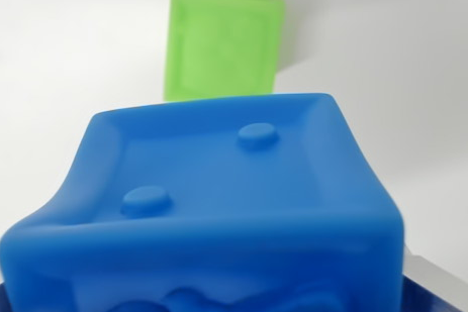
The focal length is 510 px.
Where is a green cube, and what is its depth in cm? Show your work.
Location: (224, 24)
Opposite edges: (169, 39), (278, 47)
Apparent size = sqrt((278 - 169)**2 + (47 - 39)**2) = 109 px
Physical size ~ 5.2 cm
Depth = focal length * physical size / apparent size = 510 * 5.2 / 109 = 24.3 cm
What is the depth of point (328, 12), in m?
0.29
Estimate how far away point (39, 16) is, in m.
0.29
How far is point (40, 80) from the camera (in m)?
0.30
